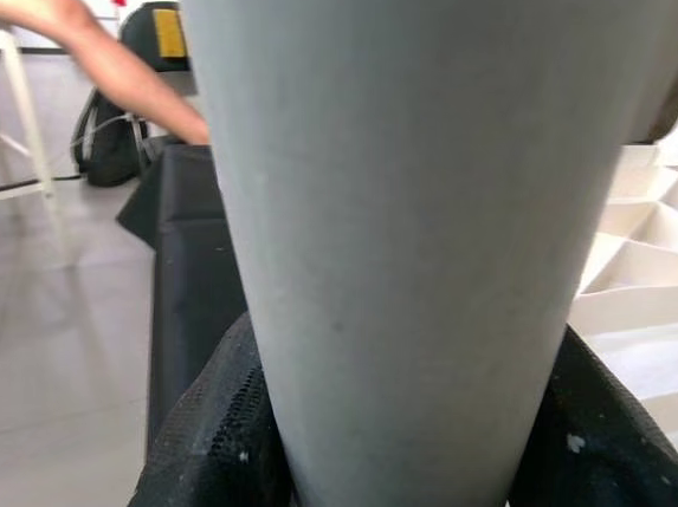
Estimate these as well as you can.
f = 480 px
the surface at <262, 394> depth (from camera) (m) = 0.06
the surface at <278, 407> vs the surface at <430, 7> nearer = surface at <430, 7>
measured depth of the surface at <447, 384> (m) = 0.05
